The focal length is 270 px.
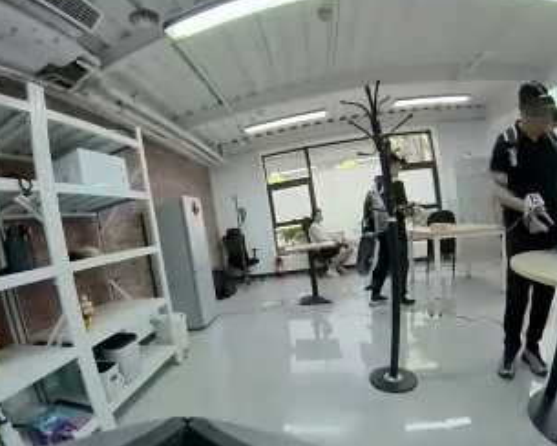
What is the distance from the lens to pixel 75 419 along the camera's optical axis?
0.87m

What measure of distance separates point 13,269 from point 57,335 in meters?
0.46

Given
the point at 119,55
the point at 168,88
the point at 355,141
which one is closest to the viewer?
the point at 119,55

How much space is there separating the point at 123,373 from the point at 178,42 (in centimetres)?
279.7

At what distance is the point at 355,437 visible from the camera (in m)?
1.08

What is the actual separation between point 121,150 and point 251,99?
232.0 centimetres

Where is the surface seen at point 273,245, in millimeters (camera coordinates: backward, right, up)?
(-5458, -96, -432)

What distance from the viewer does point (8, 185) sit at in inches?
31.59

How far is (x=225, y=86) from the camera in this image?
3.45 meters

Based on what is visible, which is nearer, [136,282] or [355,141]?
[136,282]

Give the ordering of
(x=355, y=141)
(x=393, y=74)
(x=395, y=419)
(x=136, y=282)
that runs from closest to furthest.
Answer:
(x=395, y=419), (x=136, y=282), (x=393, y=74), (x=355, y=141)

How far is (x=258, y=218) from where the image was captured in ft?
17.88

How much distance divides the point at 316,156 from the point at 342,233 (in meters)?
1.43

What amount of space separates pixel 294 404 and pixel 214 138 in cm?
471.6

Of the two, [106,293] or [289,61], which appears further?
[289,61]

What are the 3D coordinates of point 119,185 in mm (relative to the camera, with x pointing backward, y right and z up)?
(-1680, -1032, 296)

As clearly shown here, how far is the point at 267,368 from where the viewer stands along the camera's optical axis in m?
1.83

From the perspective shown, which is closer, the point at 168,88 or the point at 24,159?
the point at 24,159

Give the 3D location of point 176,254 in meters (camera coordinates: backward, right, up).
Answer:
(-2.762, -1.056, -0.311)

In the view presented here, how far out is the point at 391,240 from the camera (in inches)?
61.23

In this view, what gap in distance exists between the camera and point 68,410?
2.921ft

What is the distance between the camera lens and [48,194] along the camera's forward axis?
1017 mm

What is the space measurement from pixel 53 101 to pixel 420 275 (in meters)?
5.12
